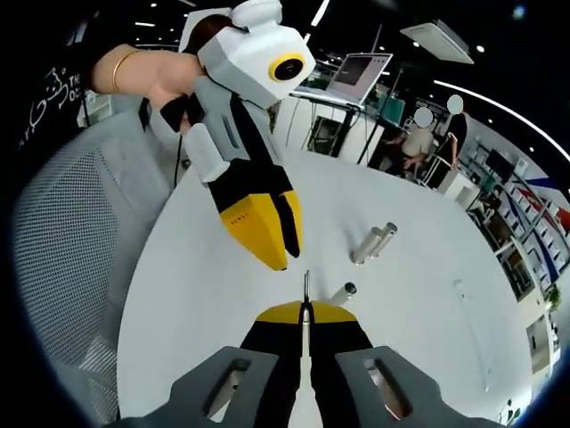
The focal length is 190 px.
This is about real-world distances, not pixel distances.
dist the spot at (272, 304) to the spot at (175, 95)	22.9 centimetres
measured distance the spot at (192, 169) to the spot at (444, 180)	361.4 centimetres
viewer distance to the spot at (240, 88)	10.8 centimetres
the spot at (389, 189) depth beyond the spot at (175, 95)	41.7 centimetres
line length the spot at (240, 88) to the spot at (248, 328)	21.6 centimetres
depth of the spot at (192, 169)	33.4 centimetres
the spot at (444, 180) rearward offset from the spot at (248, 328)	236.4 centimetres
